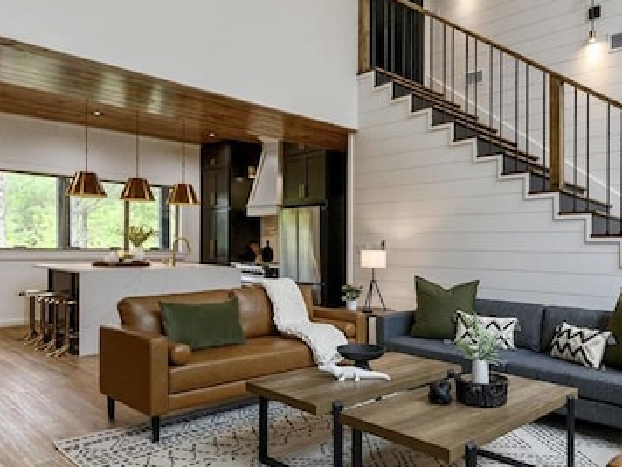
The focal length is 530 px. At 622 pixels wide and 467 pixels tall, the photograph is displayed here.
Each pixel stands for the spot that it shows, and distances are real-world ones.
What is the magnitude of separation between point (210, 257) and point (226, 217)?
879mm

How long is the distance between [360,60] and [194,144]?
453 centimetres

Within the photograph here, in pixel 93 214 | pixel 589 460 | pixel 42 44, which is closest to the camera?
pixel 589 460

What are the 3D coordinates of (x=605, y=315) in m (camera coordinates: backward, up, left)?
(-3.68, -0.61, -2.18)

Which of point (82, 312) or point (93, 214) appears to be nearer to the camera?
point (82, 312)

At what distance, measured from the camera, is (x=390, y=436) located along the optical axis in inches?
87.1

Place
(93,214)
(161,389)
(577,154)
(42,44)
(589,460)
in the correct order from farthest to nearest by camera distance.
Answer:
(93,214), (577,154), (42,44), (161,389), (589,460)

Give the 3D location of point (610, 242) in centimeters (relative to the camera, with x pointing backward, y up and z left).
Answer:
(-402, -7, -242)

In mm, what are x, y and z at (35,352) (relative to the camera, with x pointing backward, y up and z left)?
(-6219, -1295, 2925)

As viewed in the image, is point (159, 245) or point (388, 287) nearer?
point (388, 287)

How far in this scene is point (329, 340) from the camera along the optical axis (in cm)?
414

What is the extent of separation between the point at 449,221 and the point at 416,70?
2773 mm

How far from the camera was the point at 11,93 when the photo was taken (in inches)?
275

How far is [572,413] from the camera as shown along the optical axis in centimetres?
271

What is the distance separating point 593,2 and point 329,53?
2.81 meters

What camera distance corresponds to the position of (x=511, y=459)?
113 inches

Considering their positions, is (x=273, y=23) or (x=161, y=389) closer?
(x=161, y=389)

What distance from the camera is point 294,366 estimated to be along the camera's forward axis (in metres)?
4.02

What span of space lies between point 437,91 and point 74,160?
18.3 ft

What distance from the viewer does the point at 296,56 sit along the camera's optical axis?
5.63 meters

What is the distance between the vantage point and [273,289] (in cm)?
461

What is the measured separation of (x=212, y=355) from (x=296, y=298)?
3.65ft

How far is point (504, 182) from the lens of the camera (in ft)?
15.8
